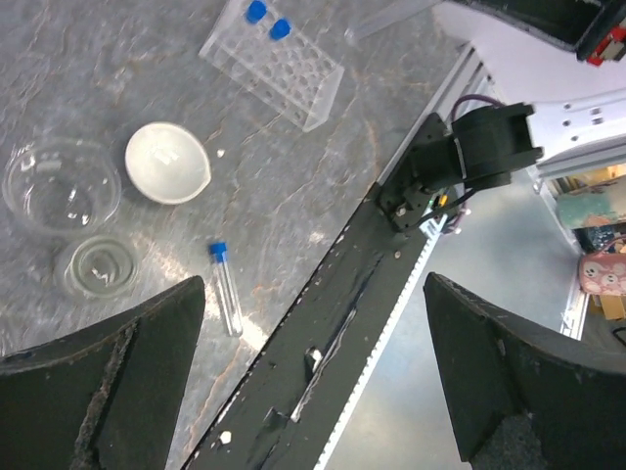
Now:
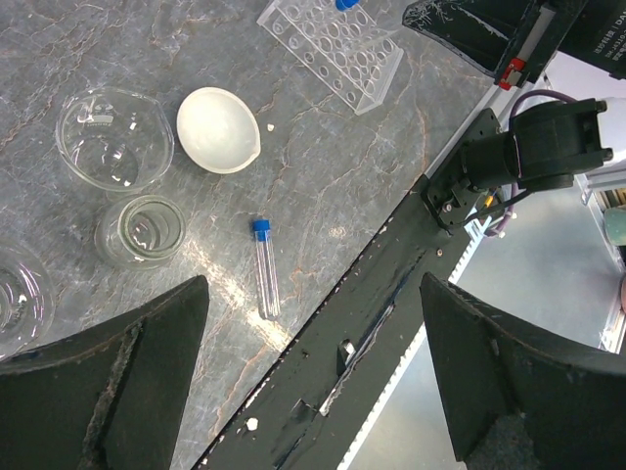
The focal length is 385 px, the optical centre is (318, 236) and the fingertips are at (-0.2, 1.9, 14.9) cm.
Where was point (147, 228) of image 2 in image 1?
[105, 263]
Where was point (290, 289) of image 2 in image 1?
[253, 305]
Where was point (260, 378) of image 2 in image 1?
[230, 392]
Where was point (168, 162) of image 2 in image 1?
[118, 200]
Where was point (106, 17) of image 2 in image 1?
[47, 64]
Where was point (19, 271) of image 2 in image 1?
out of view
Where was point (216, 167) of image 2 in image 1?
[169, 198]
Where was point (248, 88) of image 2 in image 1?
[196, 118]
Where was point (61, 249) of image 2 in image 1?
[20, 291]
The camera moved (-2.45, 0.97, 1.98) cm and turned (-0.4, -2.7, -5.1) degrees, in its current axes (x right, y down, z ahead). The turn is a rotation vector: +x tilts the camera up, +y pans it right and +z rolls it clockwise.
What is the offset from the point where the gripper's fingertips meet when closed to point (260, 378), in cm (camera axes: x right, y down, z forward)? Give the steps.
Same point in image 1: (230, 392)
Lens distortion: small
Corrected for the turn = (230, 392) rotated by (0.4, 2.7, 5.1) degrees = (236, 380)
Disparity in x = 236 − 260 = -24 px
Pixels from centre = 236 − 318 = -82 px
Depth = (focal length × move right − pixels from centre × move ahead) ÷ disparity = (385 × (-2.45) − (-82) × 1.98) ÷ (-24) = (-943.25 − (-162.36)) ÷ (-24) = -780.89 ÷ (-24) = 32.5 cm
Right of the camera = (x − centre x) × depth ÷ focal length = (260 − 318) × 32.5 ÷ 385 = -4.9 cm
Down from the camera = (y − centre y) × depth ÷ focal length = (378 − 236) × 32.5 ÷ 385 = 12.0 cm
From the fingertips = (right, down, depth) − fingertips = (-4.9, 12.0, 32.5) − (-0.2, 1.9, 14.9) = (-4.7, 10.1, 17.6) cm
If I closed now, would that point be between the fingertips? no
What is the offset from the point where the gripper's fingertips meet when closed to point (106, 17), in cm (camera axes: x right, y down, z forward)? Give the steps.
Same point in image 1: (47, 64)
Lens distortion: small
Corrected for the turn = (47, 64) rotated by (0.4, 2.7, 5.1) degrees = (88, 44)
Disparity in y = 44 − 17 = 27 px
Pixels from centre = 44 − 236 = -192 px
Depth = (focal length × move down − pixels from centre × move ahead) ÷ disparity = (385 × 0.97 − (-192) × 1.98) ÷ 27 = (373.45 − (-380.16)) ÷ 27 = 753.61 ÷ 27 = 27.9 cm
Right of the camera ≈ -15.6 cm
Down from the camera ≈ -16.1 cm
From the fingertips = (right, down, depth) − fingertips = (-15.6, -16.1, 27.9) − (-0.2, 1.9, 14.9) = (-15.4, -18.0, 13.0) cm
If I closed now, would that point be between the fingertips? no
